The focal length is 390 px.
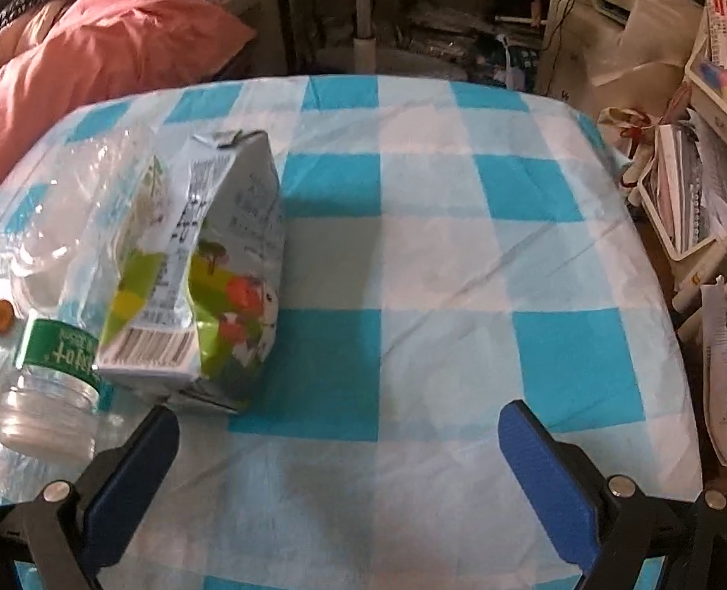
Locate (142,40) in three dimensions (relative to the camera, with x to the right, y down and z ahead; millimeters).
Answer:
(-300, -361, 390)

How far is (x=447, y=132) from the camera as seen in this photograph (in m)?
0.233

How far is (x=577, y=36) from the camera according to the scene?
0.734 metres

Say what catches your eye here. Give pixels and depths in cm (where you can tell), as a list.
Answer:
- flattened drink carton (213, 269): 12.7 cm
- clear plastic bottle (67, 281)
- blue-and-white checked cloth (434, 269): 17.1 cm

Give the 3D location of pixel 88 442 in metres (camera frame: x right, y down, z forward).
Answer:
(-0.095, 0.052, 0.103)

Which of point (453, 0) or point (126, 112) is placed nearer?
point (126, 112)

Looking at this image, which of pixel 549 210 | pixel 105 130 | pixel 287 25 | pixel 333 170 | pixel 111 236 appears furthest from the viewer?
pixel 287 25

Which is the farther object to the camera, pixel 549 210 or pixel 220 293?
pixel 549 210

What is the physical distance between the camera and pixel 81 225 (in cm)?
12.1

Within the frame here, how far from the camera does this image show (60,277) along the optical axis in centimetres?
11.4

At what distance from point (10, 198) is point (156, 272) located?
251 mm

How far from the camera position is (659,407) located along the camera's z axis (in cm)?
12.6

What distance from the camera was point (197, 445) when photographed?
0.127 meters

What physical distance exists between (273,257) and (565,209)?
0.157 meters

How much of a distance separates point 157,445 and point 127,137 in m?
0.147

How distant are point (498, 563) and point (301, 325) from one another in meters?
0.118

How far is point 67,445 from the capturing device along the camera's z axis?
0.305 ft

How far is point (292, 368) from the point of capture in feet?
0.477
